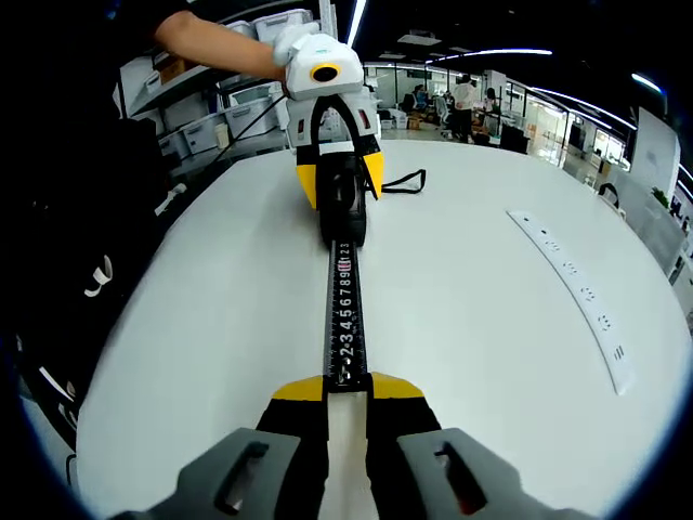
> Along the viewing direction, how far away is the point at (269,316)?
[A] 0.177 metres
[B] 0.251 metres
[A]
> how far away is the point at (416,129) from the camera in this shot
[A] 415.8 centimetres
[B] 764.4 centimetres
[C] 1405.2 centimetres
[A]
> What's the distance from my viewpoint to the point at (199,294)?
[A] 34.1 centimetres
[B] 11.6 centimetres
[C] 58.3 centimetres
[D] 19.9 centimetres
[D]
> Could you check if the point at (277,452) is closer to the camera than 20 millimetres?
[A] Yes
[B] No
[B]
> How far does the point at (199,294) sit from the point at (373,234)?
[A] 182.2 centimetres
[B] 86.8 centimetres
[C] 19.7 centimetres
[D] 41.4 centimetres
[C]
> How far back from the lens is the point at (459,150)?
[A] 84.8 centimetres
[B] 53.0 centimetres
[B]
